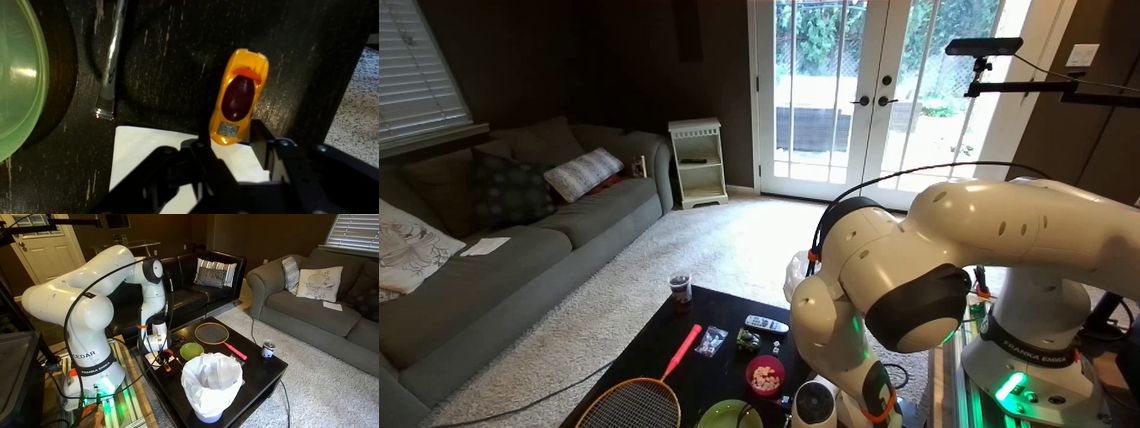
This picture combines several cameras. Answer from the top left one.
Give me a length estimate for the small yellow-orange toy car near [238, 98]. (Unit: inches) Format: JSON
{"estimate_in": 2.6}

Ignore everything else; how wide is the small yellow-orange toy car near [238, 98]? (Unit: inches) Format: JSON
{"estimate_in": 1.0}

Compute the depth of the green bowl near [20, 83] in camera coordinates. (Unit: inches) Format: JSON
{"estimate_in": 6.5}

